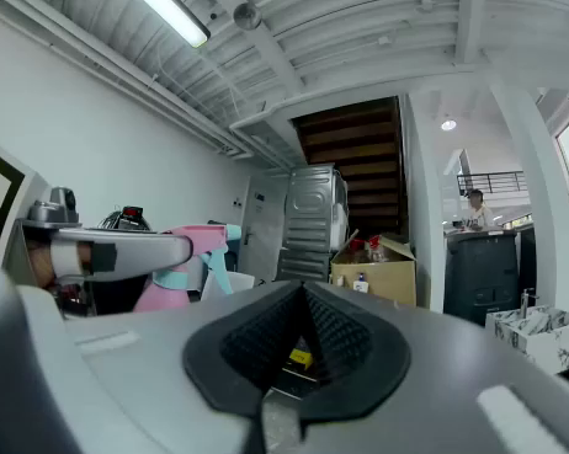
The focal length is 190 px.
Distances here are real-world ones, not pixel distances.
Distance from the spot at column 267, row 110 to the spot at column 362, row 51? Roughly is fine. Looks like 1.2 m.
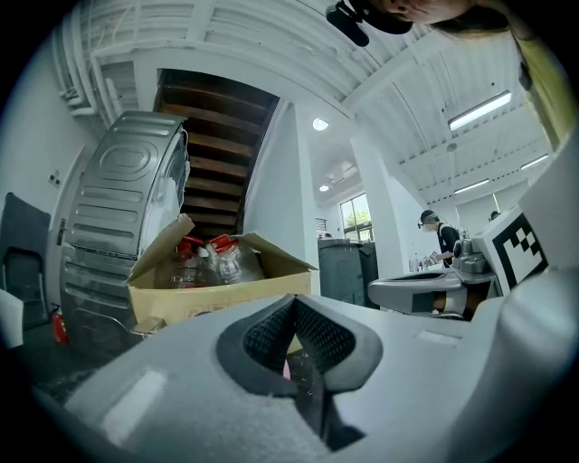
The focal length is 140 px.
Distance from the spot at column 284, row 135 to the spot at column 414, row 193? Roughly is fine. Looks like 4.0 m.
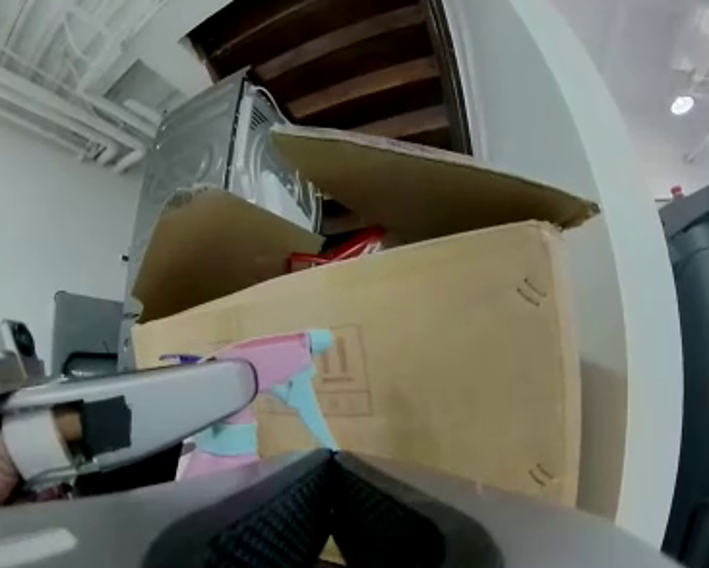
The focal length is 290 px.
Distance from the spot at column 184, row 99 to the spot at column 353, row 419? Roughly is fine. Looks like 2.3 m.
